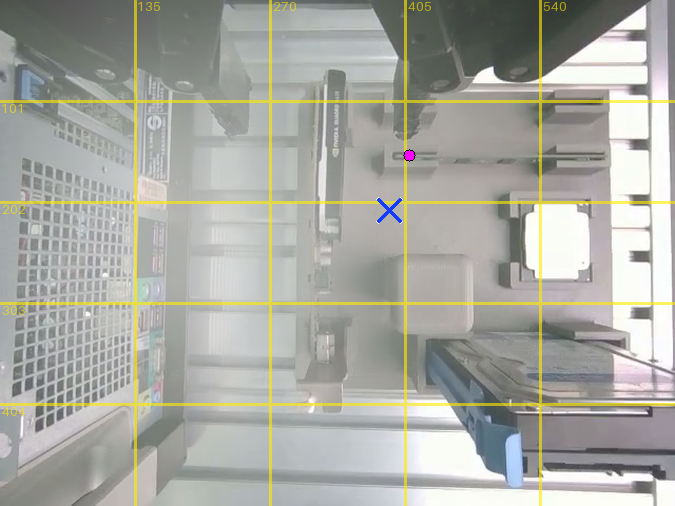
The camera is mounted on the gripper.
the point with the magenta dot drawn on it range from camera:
26.6 cm.
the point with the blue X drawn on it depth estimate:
29.2 cm.
